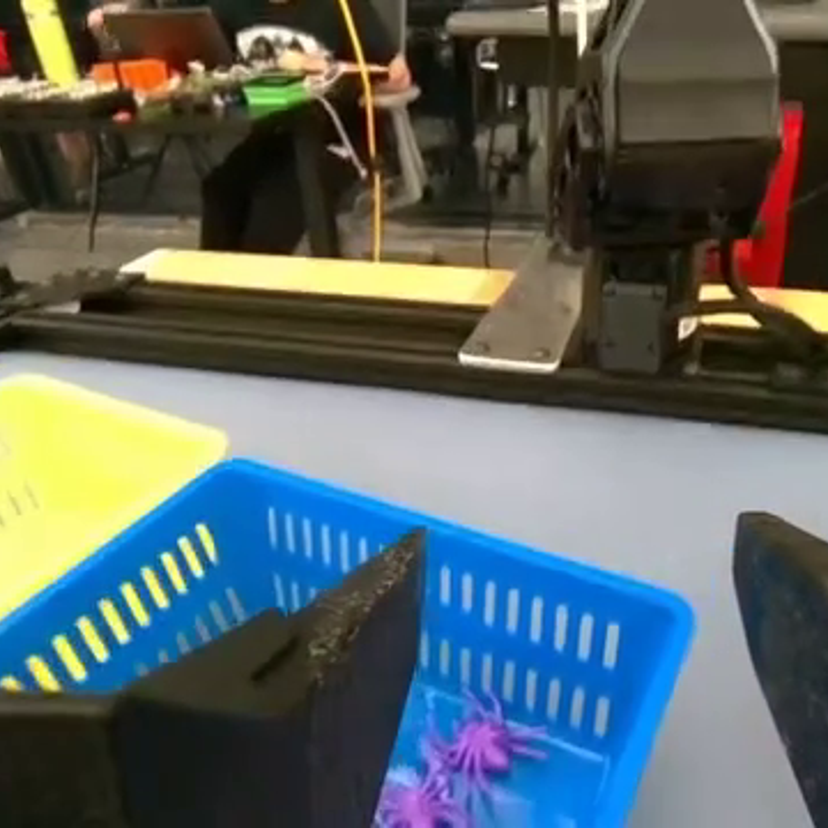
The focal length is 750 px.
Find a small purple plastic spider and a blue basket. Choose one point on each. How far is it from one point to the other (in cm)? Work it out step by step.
Small purple plastic spider: at (493, 739), depth ≈ 20.6 cm
Blue basket: at (548, 633), depth ≈ 20.0 cm
Offset in the image plane ≈ 3.4 cm
Depth offset = 20.6 − 20.0 = 0.6 cm
Total distance = √(offset in the image plane² + depth offset²) = √(3.4² + 0.6²) = 3.5 cm
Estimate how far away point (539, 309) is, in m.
0.413
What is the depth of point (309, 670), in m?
0.065
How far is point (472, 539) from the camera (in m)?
0.202
